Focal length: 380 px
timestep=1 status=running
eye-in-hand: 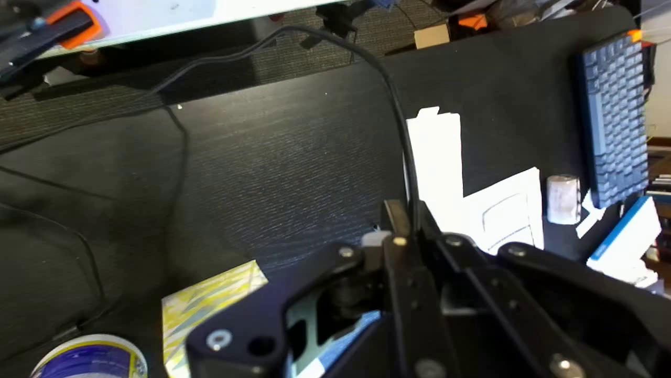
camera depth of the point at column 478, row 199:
62.3 centimeters
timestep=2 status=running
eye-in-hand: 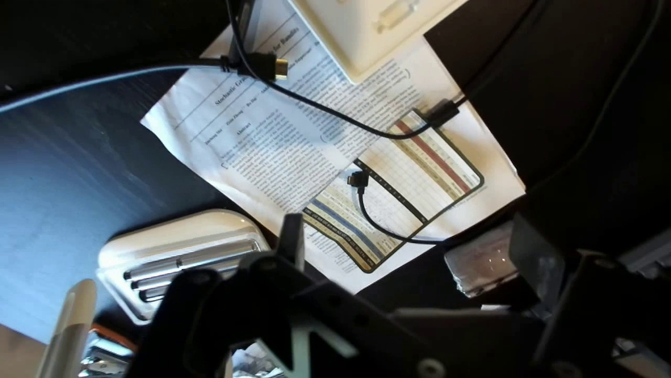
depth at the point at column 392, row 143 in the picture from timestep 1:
54.0 centimeters
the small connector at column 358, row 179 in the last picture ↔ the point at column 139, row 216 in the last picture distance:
21.6 centimeters
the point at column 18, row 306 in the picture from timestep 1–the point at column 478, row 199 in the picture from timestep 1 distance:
60.2 centimeters
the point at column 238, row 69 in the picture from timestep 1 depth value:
111.3 centimeters
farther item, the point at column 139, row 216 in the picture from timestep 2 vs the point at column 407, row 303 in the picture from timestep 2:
The point at column 407, row 303 in the picture from timestep 2
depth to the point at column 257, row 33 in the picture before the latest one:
106.2 centimeters
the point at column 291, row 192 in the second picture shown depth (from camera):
36.0 centimeters
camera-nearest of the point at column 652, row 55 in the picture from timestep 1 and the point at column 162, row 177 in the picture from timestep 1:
The point at column 162, row 177 in the picture from timestep 1
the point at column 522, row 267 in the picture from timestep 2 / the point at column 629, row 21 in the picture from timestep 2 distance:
25.6 centimeters
